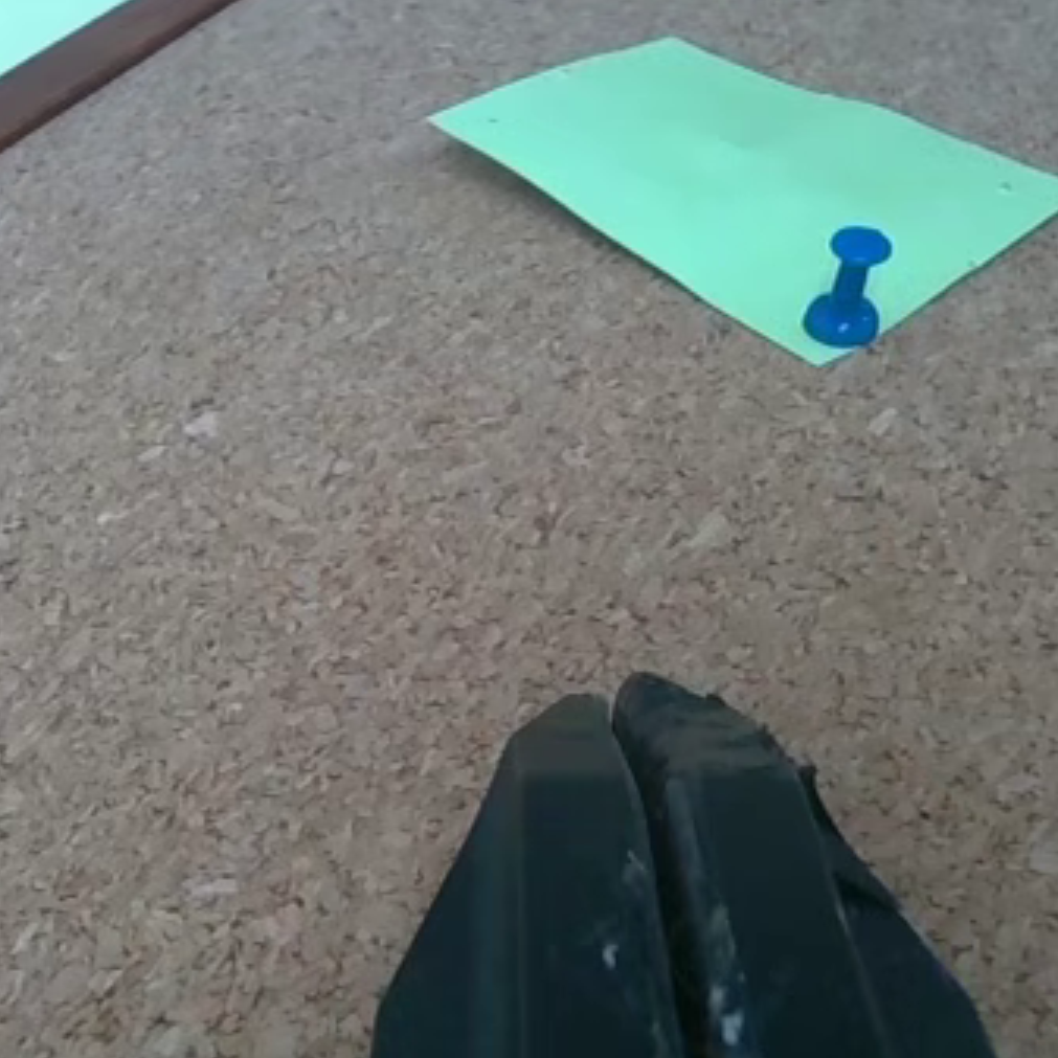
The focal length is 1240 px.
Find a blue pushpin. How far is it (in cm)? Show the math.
Location: (842, 318)
Edges: (837, 347), (857, 226)
Size in pixels = √((857 - 837)² + (347 - 226)²) = 123 px
Real size ≈ 1.4 cm
Depth = focal length · real size / size in pixels = 1240 · 1.4 / 123 = 14.1 cm
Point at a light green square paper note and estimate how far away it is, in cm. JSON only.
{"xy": [723, 171], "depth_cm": 17.1}
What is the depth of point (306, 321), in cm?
15.7
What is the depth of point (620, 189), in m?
0.170
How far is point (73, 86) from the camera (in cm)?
21.0
